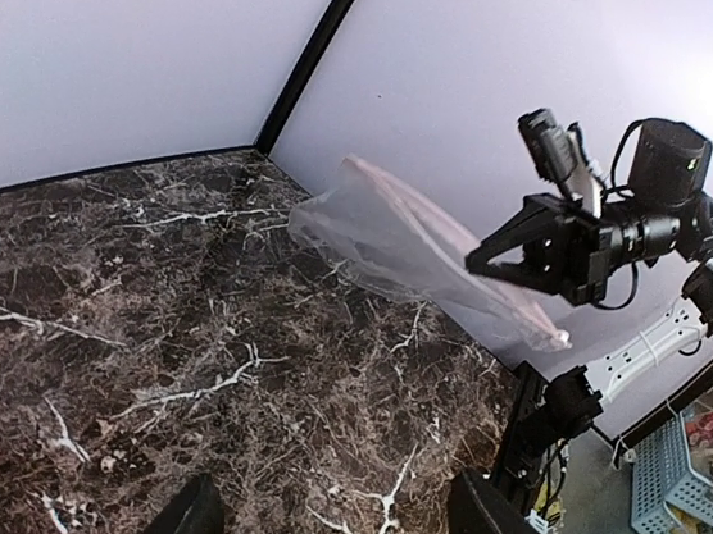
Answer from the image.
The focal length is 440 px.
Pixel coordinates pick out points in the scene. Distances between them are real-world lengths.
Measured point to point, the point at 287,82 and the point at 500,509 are 36.3in apart.
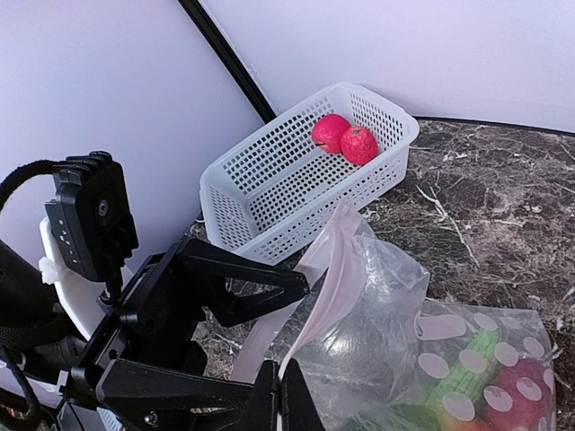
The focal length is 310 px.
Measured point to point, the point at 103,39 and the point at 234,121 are 15.9in apart.
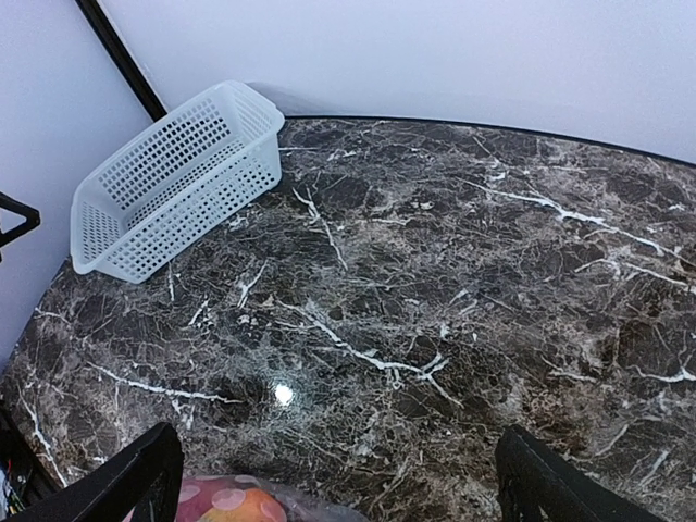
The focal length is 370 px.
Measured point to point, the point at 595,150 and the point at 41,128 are 38.3in apart.
